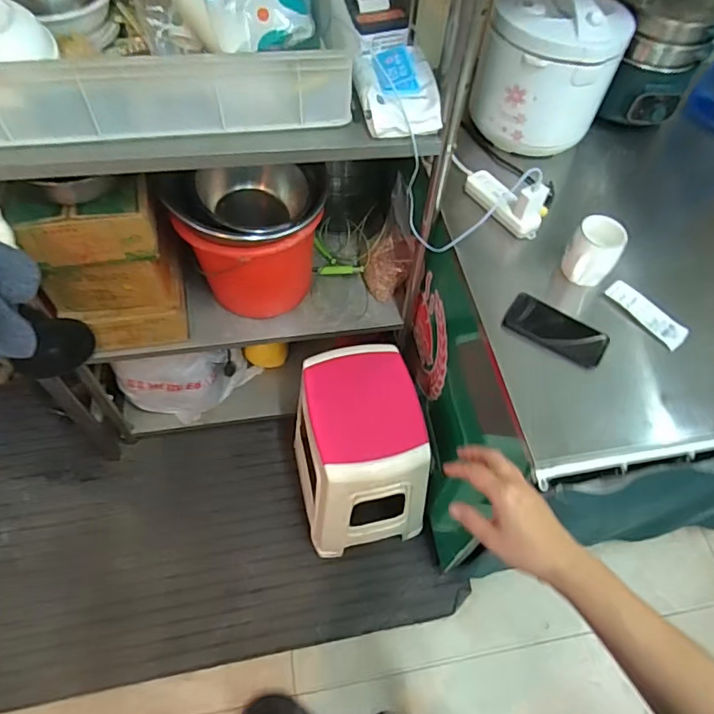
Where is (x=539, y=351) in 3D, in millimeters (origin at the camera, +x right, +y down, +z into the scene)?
(307, -10, 863)

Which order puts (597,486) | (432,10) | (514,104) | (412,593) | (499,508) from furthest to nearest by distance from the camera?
(412,593)
(432,10)
(514,104)
(597,486)
(499,508)

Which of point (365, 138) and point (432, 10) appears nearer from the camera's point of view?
point (365, 138)

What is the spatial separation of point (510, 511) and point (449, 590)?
1.024 metres

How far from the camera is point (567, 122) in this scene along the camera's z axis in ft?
3.588

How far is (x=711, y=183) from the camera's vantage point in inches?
55.66

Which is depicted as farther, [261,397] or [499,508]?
[261,397]

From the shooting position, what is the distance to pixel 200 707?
46.88 inches

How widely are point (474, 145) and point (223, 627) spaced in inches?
53.19

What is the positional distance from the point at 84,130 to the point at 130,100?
82 mm

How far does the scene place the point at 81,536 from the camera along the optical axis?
144.3cm

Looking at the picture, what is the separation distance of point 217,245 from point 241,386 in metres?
0.632

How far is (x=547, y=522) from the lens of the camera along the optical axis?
0.478m

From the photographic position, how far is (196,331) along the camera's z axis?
1.252 m

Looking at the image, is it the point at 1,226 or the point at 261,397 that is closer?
the point at 1,226

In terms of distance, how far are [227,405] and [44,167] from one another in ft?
2.849

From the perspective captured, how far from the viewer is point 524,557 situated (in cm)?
46.2

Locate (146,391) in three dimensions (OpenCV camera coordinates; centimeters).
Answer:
(-56.9, 9.3, 143.6)

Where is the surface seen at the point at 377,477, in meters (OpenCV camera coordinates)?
(0.044, 0.250, 1.071)

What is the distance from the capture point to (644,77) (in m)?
1.148

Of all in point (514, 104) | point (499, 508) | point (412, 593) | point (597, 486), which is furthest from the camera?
point (412, 593)

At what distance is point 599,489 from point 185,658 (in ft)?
3.658

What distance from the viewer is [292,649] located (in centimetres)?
129.5
